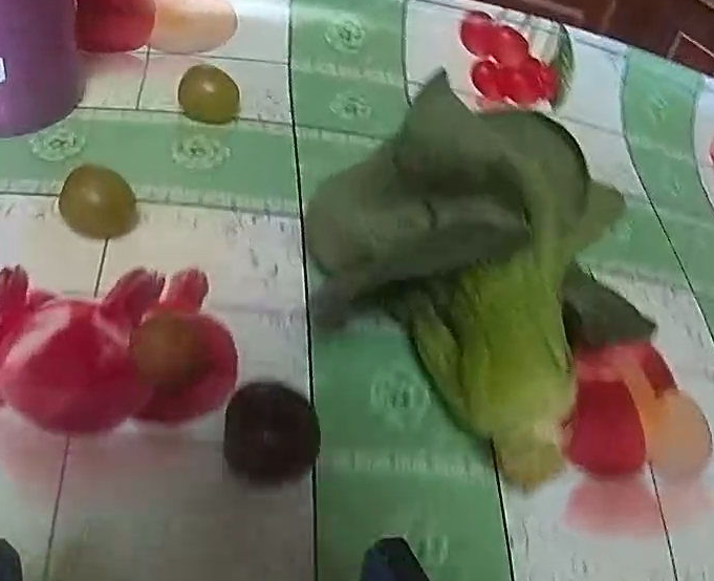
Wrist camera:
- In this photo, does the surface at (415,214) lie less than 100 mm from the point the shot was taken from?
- No.
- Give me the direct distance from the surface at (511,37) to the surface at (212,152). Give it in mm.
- Around 182 mm.
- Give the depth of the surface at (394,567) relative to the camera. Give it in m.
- It's 0.099 m away.
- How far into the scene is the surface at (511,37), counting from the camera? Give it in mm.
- Roughly 325 mm from the viewpoint.
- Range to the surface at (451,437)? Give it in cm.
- Depth: 19.1 cm.
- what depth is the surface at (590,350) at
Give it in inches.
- The camera is 9.2 in from the surface at (590,350).
